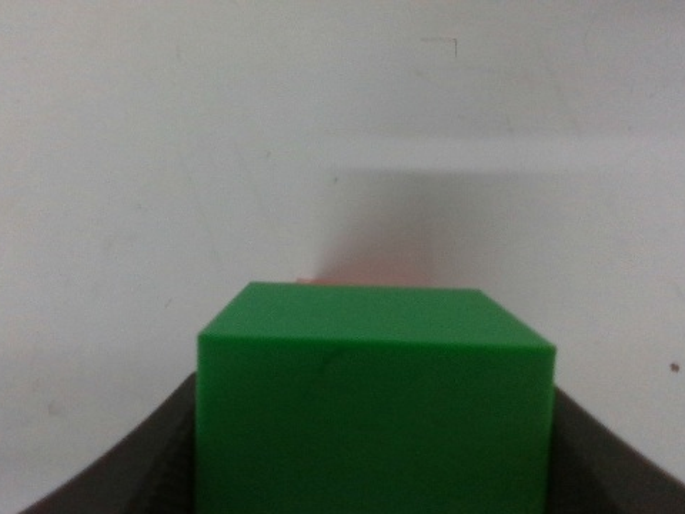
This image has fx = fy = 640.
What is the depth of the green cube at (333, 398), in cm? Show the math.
Real size ≈ 5.7 cm
Edges: (197, 398), (552, 398)
Apparent size = 552 - 197 = 355 px
Depth = focal length * real size / apparent size = 640 * 5.7 / 355 = 10.3 cm
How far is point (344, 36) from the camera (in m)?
0.260
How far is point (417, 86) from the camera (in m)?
0.257
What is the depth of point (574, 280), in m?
0.248
